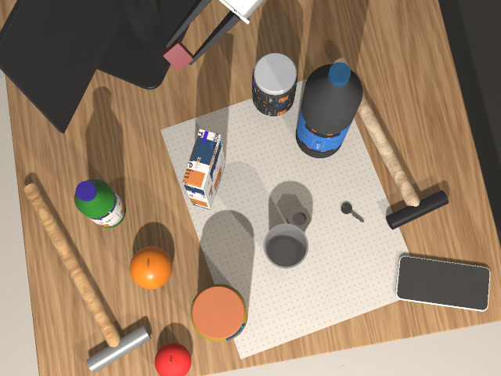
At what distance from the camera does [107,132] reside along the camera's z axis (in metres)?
1.292

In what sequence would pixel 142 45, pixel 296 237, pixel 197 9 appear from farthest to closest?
pixel 142 45 > pixel 296 237 > pixel 197 9

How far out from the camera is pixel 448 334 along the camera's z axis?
213.1cm

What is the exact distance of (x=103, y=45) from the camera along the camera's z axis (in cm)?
118.2

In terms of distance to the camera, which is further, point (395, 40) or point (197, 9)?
point (395, 40)

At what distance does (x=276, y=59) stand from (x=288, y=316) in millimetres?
439

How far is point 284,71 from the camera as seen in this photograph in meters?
1.181

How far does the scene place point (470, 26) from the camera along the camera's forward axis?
4.850 feet

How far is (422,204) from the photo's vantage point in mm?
1236

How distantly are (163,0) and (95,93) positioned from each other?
0.719 feet

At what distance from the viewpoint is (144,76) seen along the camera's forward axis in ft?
4.278

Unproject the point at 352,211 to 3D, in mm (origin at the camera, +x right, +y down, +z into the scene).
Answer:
(182, 42, 1256)

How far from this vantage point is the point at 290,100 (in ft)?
4.084

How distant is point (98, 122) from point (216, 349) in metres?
0.462

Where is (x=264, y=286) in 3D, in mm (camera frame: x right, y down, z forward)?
(25, 171, 1233)

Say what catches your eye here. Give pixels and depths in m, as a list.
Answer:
- nut (300, 211): 1.240 m

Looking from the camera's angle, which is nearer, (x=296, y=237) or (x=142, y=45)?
(x=296, y=237)

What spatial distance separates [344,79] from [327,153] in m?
0.287
